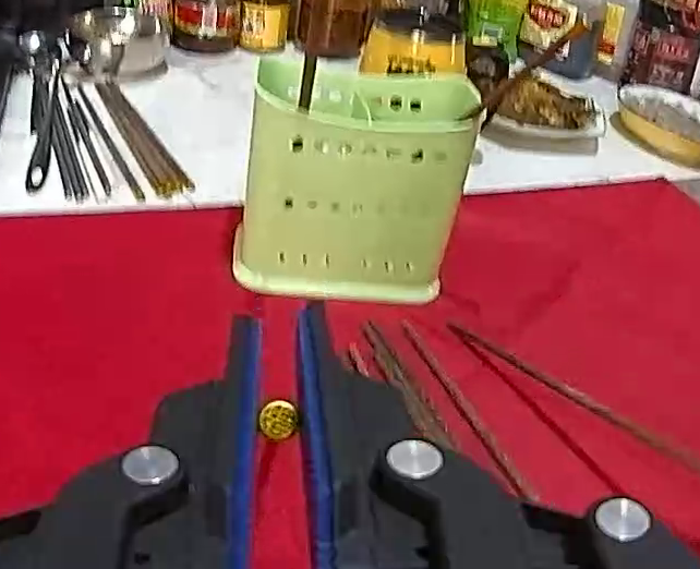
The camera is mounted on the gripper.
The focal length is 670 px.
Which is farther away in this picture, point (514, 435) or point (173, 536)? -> Point (514, 435)
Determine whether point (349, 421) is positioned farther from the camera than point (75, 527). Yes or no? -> Yes
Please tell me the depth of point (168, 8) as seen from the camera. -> 29.5 in
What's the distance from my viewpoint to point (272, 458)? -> 13.2 in
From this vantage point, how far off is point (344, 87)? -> 17.2 in
